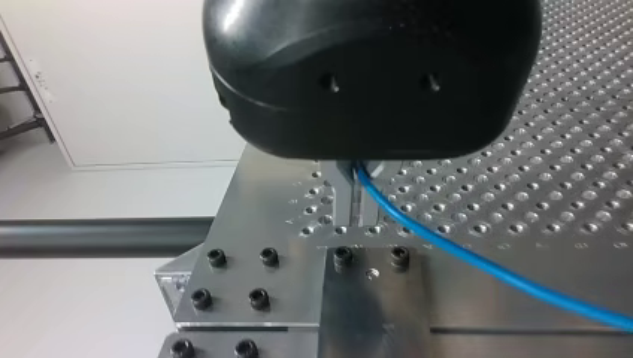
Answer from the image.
the surface at (514, 185) distance from lens - 292 millimeters
sensor-to-surface at (539, 185) distance - 290 millimeters
the surface at (139, 90) z distance from camera - 1457 millimeters
the surface at (173, 273) z distance from camera - 273 millimeters
3D dist the surface at (603, 54) to the surface at (460, 261) - 338 millimeters
